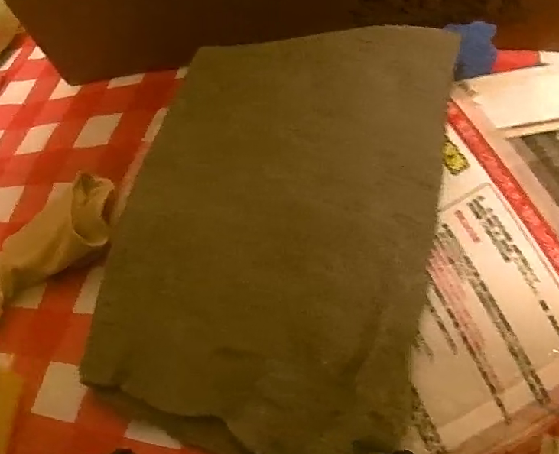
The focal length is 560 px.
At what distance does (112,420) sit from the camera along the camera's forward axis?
0.224 meters

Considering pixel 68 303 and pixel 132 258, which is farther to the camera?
pixel 68 303

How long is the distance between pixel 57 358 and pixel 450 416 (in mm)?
182

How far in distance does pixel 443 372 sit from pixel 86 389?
0.510 feet

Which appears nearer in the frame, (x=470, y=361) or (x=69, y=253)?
(x=470, y=361)

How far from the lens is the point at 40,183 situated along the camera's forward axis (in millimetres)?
334

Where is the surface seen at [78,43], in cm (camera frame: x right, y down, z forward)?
(-13.0, -12.5, 35.0)

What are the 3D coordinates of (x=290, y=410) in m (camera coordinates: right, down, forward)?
(0.004, 0.059, 0.179)

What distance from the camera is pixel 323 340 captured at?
0.182 m

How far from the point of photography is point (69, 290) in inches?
10.89

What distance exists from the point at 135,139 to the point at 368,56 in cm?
15.6

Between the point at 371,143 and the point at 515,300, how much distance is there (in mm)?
77

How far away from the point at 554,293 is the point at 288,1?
0.207 m

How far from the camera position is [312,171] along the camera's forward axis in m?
0.215

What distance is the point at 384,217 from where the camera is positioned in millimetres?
193

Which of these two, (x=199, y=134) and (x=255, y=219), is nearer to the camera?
(x=255, y=219)

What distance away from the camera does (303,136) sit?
224 mm

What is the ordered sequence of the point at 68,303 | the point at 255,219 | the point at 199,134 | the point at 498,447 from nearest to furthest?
the point at 498,447 → the point at 255,219 → the point at 199,134 → the point at 68,303

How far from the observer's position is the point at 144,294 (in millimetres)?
226

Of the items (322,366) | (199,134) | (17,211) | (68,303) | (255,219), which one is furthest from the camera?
(17,211)

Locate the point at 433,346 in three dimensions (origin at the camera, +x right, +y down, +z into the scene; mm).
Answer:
(50, 37, 177)

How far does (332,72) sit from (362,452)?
0.495 feet

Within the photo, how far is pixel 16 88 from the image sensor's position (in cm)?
41.5
